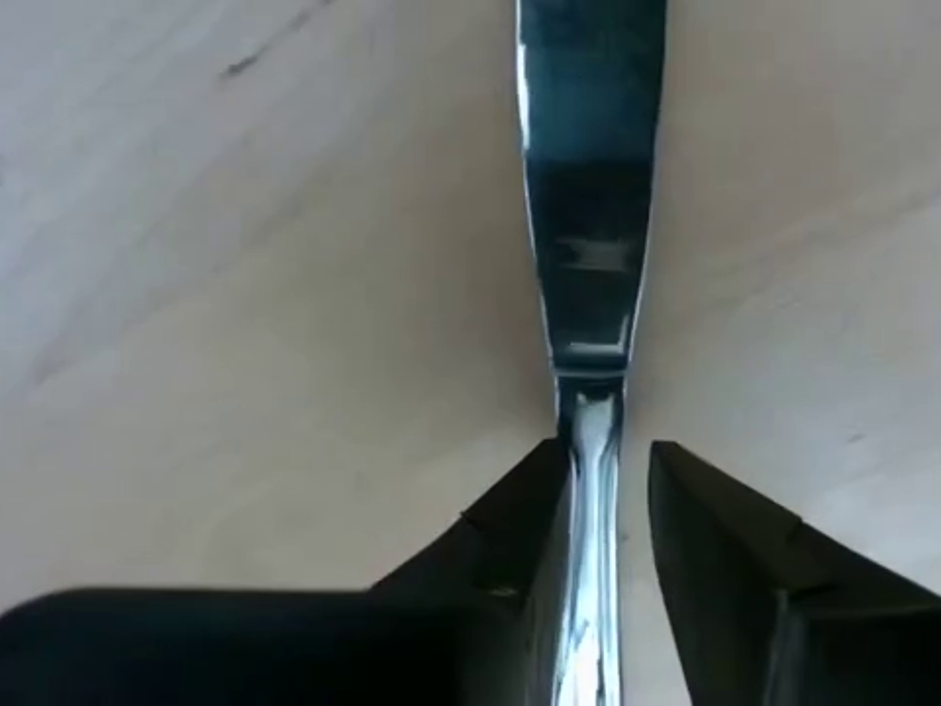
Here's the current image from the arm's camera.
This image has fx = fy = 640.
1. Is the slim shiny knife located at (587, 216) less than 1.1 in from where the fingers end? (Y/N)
N
